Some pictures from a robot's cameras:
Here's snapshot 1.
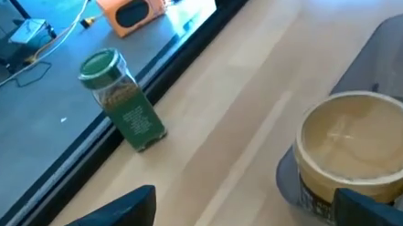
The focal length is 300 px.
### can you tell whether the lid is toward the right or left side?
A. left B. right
A. left

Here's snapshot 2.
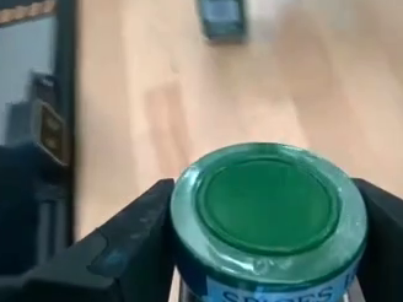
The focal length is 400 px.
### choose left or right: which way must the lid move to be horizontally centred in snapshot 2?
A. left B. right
A. left

